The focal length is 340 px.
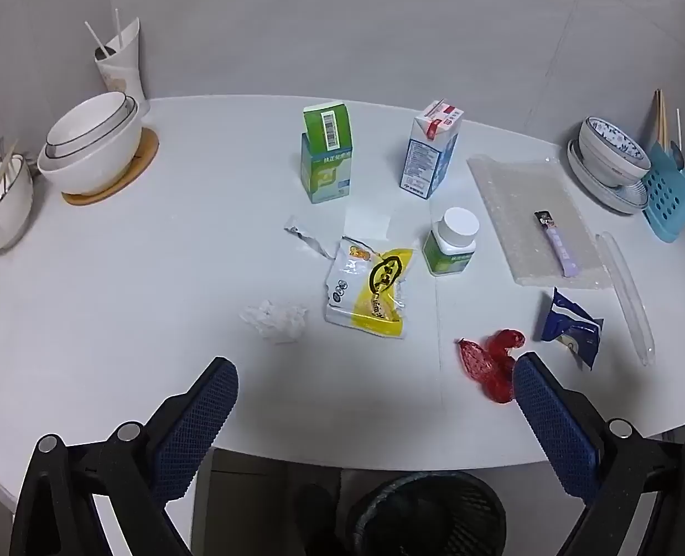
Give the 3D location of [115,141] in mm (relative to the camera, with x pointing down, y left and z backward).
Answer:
(-170, 296, -341)

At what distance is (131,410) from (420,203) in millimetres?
395

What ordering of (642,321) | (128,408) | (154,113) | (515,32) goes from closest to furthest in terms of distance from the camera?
1. (128,408)
2. (642,321)
3. (515,32)
4. (154,113)

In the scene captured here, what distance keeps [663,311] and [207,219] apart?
650mm

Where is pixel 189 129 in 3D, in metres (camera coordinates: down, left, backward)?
(-0.239, 0.257, -0.482)

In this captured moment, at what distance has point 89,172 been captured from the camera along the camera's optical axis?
0.341 metres

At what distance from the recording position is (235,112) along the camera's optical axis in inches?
20.04

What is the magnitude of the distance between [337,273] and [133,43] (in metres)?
0.537

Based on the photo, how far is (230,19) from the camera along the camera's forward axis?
41.3cm

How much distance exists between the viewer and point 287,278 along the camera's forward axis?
13.38 inches

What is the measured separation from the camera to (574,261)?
360 mm

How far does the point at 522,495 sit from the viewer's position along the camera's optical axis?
81.1cm

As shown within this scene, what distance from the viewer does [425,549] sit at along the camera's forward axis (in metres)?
0.592

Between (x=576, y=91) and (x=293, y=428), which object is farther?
(x=576, y=91)

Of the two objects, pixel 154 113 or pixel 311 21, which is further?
pixel 154 113

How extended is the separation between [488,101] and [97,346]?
670 millimetres

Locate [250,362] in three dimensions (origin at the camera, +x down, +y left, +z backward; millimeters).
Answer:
(75, 83, -291)

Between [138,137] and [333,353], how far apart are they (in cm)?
40.2

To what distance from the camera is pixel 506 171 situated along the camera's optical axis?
1.495 feet

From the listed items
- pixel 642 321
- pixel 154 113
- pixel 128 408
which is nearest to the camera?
pixel 128 408

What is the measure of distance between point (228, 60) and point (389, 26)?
27.8cm

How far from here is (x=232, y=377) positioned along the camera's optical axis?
10.2 centimetres

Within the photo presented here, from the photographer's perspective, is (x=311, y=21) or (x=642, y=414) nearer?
(x=642, y=414)
